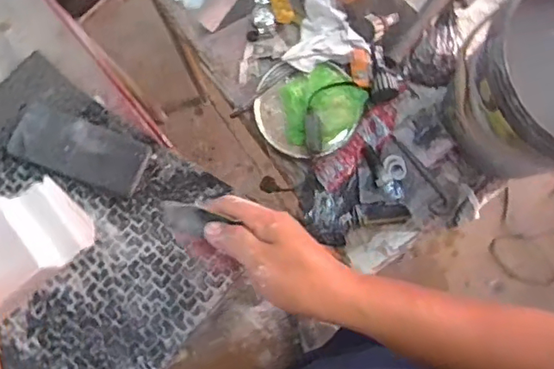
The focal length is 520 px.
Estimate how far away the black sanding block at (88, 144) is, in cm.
55.3
